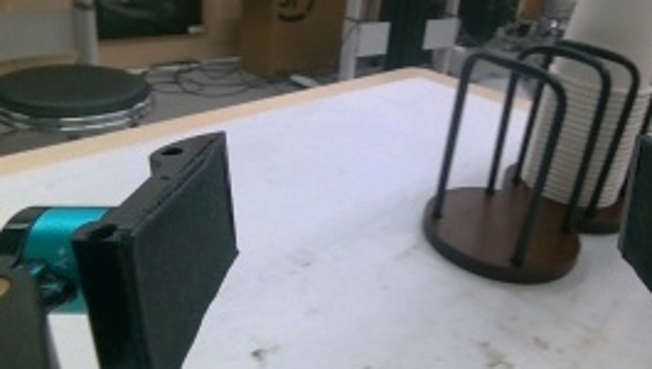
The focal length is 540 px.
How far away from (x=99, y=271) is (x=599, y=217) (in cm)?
39.1

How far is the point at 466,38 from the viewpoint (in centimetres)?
355.3

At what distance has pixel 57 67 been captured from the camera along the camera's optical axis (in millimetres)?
1296

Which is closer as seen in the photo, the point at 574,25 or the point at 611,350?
the point at 611,350

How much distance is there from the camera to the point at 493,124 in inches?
23.09

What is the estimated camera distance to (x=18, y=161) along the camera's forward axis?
41.6 cm

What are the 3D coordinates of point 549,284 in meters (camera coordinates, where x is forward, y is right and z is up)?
(0.323, 0.140, -0.062)

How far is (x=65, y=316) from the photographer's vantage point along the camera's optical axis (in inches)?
10.83

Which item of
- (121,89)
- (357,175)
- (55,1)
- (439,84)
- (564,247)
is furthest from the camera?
(55,1)

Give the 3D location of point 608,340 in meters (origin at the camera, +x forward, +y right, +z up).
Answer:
(0.281, 0.154, -0.086)

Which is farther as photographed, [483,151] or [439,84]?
[439,84]

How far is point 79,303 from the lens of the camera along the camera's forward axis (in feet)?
0.259

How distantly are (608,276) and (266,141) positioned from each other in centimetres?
29.7

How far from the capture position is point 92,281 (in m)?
0.069

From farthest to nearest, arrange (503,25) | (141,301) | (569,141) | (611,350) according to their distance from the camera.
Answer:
1. (503,25)
2. (569,141)
3. (611,350)
4. (141,301)

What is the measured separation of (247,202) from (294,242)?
5.8 centimetres

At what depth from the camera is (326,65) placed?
9.589 feet

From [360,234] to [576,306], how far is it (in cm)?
14.1

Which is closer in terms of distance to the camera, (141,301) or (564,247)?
(141,301)

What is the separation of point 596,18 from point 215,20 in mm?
2831

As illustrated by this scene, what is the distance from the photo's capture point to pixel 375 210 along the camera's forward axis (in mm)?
391

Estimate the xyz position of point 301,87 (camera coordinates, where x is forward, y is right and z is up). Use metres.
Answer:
(2.739, -0.120, 0.498)

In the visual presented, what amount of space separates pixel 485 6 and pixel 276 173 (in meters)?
3.367
